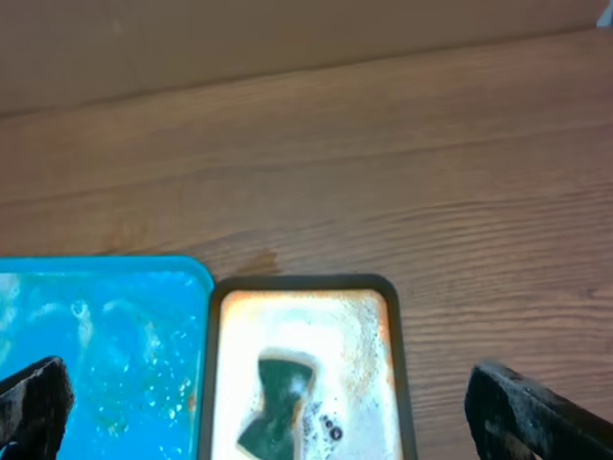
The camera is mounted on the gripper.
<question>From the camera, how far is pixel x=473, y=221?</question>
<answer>around 48.7 cm</answer>
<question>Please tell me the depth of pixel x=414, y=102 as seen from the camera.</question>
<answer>around 57.2 cm</answer>
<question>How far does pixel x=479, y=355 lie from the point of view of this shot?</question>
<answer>around 42.0 cm</answer>
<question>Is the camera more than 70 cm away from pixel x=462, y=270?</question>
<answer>no</answer>
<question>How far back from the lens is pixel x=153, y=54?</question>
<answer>around 54.8 cm</answer>
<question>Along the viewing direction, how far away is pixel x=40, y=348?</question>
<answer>around 42.8 cm</answer>
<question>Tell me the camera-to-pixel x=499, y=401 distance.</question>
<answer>around 8.6 cm</answer>
